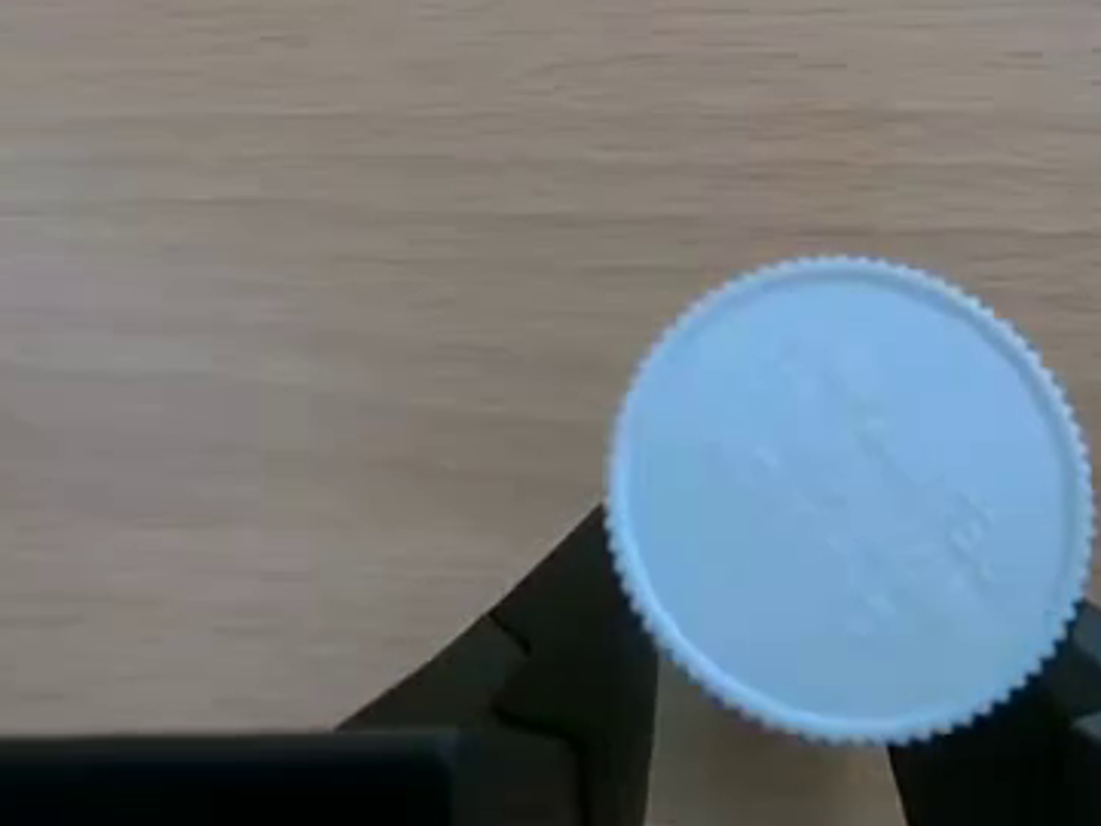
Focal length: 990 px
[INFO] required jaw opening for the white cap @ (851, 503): 2.7 cm
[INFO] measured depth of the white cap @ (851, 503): 5.4 cm
